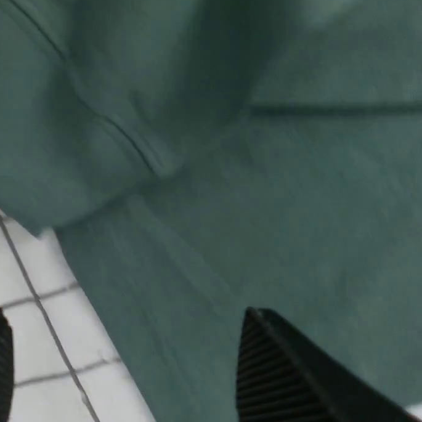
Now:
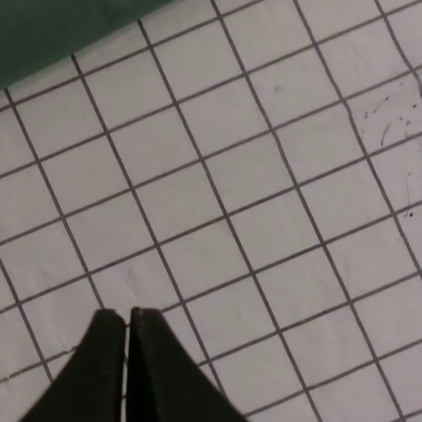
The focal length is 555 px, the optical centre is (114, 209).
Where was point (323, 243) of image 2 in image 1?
out of view
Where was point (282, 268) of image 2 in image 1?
out of view
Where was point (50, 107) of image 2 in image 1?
out of view
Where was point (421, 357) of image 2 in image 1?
out of view
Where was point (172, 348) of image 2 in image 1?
on the gripper
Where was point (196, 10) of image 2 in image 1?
out of view
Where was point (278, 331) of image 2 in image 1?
out of view
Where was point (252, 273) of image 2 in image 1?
out of view
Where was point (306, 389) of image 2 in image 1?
out of view
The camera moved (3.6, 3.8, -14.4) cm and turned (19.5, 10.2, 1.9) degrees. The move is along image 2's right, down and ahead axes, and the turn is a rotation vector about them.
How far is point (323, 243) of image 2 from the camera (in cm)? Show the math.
Match in image 1: out of view, so can't triangulate
Depth by eye ≈ 35.4 cm
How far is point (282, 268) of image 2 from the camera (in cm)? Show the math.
Match in image 1: out of view, so can't triangulate
Depth by eye ≈ 35.3 cm
